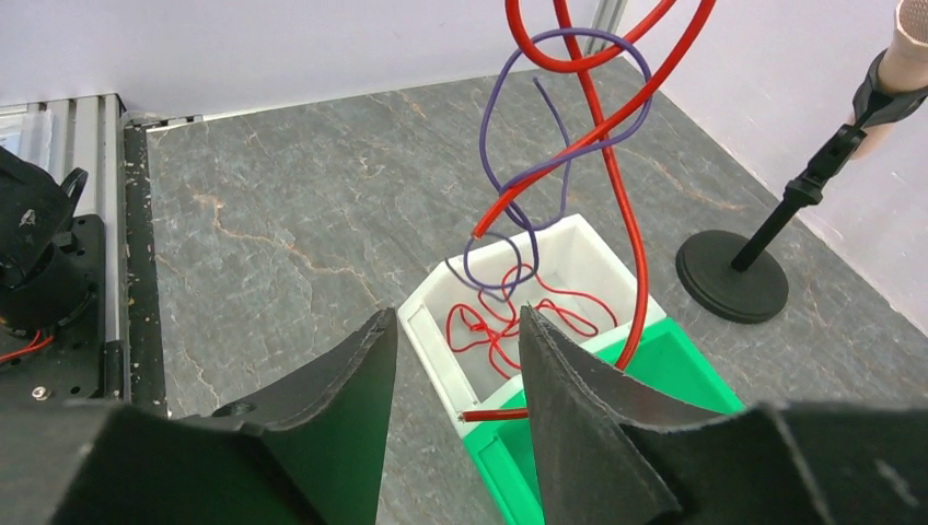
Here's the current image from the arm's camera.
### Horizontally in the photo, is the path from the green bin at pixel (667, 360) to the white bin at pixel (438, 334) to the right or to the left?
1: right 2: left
2

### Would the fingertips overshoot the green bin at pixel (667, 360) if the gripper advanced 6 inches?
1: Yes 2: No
1

